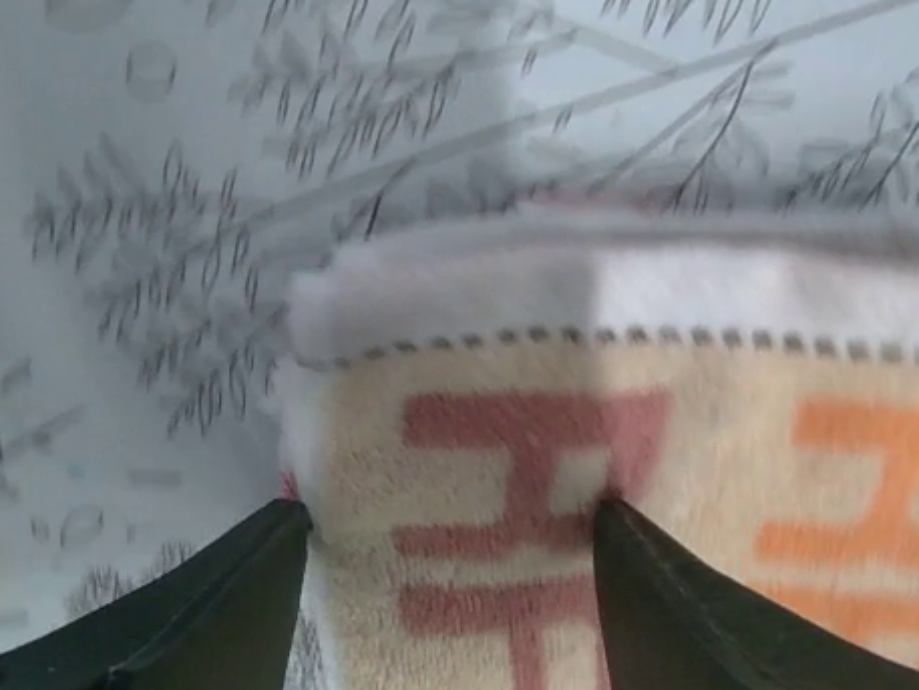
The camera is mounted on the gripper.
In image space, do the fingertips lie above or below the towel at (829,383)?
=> below
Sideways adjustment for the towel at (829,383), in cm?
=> 6.6 centimetres to the right
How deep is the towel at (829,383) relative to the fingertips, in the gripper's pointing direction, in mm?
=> 17 millimetres
